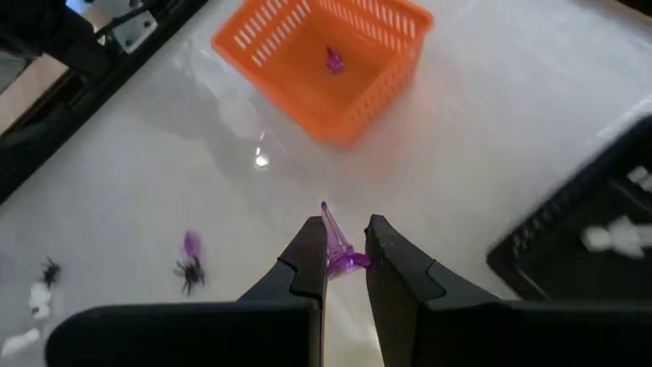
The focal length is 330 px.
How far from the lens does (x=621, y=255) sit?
0.191 meters

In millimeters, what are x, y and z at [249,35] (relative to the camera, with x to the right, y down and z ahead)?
(-67, -132, 297)

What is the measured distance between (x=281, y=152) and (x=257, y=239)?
0.079m

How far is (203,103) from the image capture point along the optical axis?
0.349m

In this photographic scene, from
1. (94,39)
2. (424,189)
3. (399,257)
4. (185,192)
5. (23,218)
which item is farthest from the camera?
(23,218)

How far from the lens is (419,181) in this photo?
248mm

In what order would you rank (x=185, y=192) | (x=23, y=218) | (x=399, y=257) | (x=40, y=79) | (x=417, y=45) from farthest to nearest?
(x=40, y=79)
(x=23, y=218)
(x=185, y=192)
(x=417, y=45)
(x=399, y=257)

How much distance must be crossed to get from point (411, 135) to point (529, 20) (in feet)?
0.413

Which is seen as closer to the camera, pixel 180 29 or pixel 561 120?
pixel 561 120

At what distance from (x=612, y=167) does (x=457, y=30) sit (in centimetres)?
15.6

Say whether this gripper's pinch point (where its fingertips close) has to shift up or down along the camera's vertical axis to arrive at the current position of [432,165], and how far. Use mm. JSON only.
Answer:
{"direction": "up", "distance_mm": 31}

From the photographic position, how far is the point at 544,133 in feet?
0.748

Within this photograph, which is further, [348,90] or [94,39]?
[94,39]

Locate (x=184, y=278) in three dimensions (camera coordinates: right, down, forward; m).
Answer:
(-0.123, 0.085, 0.293)

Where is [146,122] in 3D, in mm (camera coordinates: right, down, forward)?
(-199, -67, 371)

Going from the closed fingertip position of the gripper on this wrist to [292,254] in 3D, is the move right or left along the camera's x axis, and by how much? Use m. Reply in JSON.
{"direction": "left", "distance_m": 0.018}

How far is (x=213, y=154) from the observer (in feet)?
1.061

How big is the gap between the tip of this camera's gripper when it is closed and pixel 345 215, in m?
0.151

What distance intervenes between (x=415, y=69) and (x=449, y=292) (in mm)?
232

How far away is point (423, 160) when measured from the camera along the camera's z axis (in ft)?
0.825

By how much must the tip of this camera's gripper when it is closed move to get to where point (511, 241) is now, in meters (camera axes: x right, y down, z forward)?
(0.087, 0.012, 0.062)

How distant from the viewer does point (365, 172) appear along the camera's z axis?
0.265 m

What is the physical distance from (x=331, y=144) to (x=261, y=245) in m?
0.103

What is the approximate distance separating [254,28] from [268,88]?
0.086m

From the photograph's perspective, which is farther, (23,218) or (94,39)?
(23,218)

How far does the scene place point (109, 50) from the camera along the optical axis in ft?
1.277

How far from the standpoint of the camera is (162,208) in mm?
326
